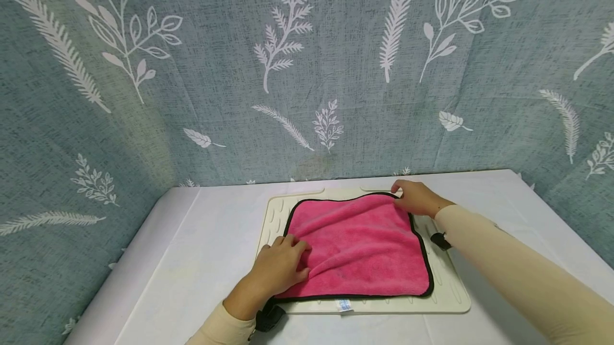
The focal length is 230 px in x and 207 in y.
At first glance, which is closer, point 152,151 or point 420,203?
point 420,203

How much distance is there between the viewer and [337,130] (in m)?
0.58

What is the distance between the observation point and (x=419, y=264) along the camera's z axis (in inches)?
17.66

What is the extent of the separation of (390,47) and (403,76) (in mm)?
71

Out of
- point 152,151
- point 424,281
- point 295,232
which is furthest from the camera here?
point 152,151

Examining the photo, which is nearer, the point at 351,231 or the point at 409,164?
the point at 351,231

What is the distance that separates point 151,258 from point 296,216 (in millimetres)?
343

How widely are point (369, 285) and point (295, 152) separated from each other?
1.251 feet

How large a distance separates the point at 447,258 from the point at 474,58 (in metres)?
0.46

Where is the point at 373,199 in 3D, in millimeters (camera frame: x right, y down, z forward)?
(143, 72, 562)

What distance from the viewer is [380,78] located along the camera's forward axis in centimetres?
50.2

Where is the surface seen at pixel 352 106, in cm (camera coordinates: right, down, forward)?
(8.8, -17.1, 54.0)

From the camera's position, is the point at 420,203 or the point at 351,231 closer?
the point at 420,203

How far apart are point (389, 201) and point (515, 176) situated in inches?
14.04

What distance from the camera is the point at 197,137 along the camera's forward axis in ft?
1.93

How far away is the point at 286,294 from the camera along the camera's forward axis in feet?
1.42

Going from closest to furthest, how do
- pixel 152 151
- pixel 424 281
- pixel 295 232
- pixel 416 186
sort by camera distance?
pixel 424 281, pixel 416 186, pixel 295 232, pixel 152 151

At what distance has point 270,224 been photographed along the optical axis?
56.5 cm

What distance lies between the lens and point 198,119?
556 millimetres

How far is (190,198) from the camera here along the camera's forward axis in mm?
666

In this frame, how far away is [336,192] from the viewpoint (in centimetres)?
62.8

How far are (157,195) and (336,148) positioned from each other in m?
0.53

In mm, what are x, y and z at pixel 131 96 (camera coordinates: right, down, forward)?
(-404, -188, 514)
